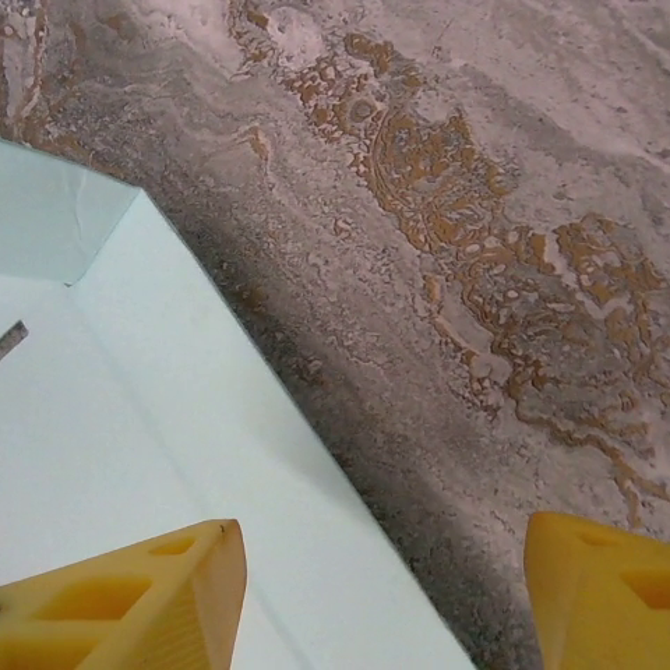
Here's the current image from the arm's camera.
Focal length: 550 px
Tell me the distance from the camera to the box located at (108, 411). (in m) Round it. 0.14 metres, roughly.
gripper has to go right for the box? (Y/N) N
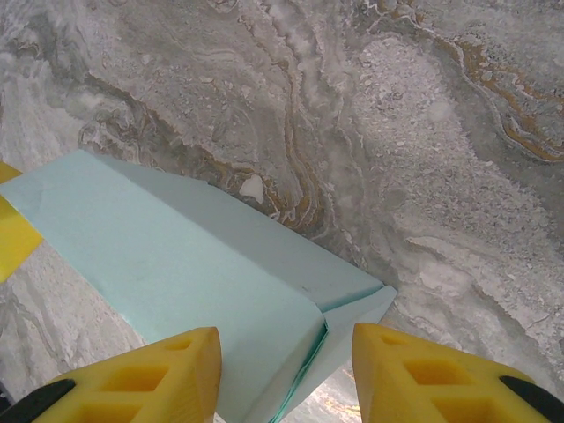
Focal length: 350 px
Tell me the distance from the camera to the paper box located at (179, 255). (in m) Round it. 0.12 metres, roughly.
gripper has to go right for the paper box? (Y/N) N
